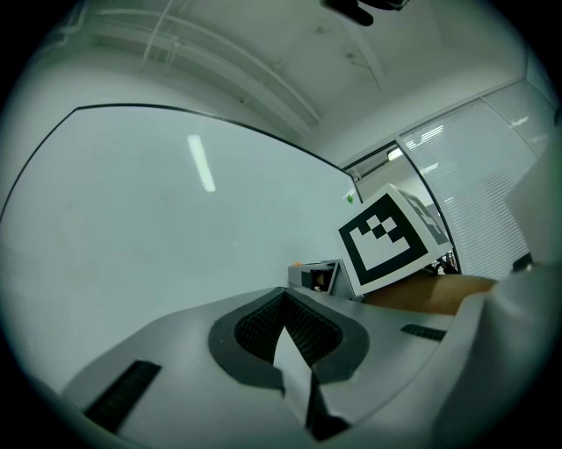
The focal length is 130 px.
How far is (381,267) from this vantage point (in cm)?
7.4

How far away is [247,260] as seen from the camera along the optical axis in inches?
7.90

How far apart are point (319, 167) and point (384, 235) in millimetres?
412

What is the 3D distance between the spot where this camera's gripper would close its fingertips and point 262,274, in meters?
0.105

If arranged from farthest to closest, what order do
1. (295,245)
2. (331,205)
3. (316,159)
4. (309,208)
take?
(316,159) → (331,205) → (309,208) → (295,245)

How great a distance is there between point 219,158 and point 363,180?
3534mm

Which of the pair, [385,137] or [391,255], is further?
[385,137]

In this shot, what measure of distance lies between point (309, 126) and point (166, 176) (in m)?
2.345

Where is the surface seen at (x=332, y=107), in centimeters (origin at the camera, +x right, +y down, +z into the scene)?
(79.9, -186.0, 164.5)

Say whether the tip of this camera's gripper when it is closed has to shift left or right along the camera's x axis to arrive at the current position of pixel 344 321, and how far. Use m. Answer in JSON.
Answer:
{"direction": "right", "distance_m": 0.025}

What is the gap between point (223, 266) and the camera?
0.180 m

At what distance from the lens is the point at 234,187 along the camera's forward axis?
9.53 inches

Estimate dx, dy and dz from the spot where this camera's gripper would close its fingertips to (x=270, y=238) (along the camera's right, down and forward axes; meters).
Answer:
(-0.030, -0.027, 0.126)

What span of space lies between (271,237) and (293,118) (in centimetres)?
210.6

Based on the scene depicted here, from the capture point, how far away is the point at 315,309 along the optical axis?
0.073 meters

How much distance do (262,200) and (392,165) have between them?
3546 mm

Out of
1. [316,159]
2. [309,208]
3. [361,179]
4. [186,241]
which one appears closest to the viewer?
[186,241]

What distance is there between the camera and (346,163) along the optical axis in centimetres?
135.6

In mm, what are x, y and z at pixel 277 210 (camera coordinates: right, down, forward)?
(-9, -25, 270)

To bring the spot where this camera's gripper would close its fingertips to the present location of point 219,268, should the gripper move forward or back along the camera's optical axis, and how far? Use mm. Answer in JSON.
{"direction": "forward", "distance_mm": 66}

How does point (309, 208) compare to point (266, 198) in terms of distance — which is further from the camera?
point (309, 208)

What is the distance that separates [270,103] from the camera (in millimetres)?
1413

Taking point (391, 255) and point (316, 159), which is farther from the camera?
point (316, 159)

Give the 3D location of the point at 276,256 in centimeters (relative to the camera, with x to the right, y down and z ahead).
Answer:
(-1.1, 5.8, 22.7)

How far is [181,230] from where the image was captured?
16.9 centimetres

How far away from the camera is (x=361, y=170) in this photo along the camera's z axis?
9.385ft

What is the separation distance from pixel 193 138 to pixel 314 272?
358 mm
